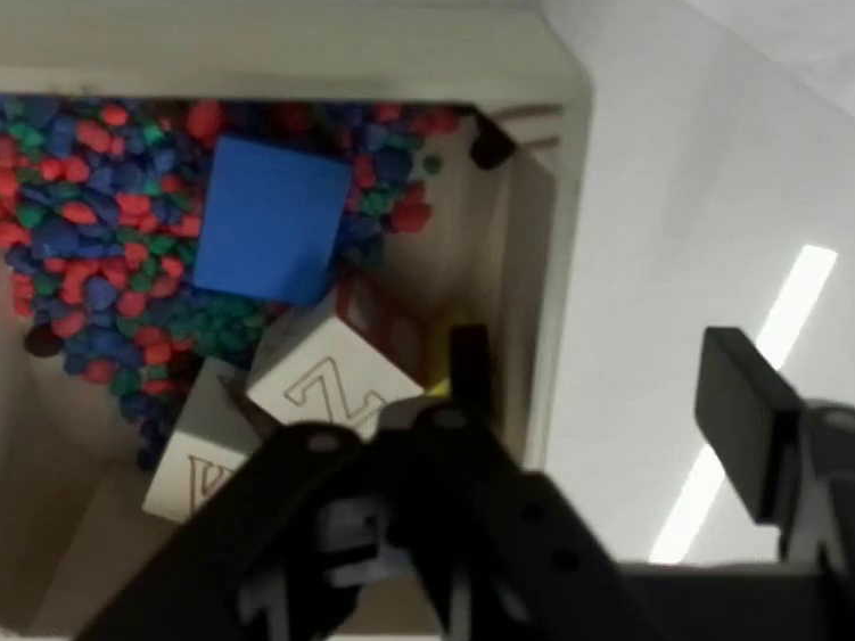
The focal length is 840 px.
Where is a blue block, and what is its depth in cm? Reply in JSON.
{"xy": [276, 185], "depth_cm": 17.9}
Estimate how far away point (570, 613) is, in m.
0.078
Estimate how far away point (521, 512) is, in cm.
9.6
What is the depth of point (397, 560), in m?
0.120
